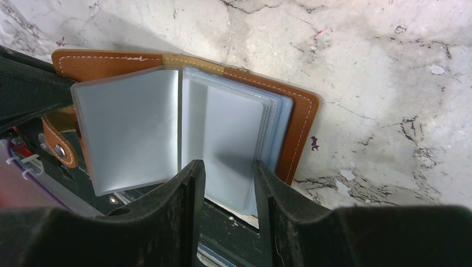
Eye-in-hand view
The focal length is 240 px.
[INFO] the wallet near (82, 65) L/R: Left.
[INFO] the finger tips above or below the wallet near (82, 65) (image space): Below.
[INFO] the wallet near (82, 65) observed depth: 13 cm.
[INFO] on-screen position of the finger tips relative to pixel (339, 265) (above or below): Above.
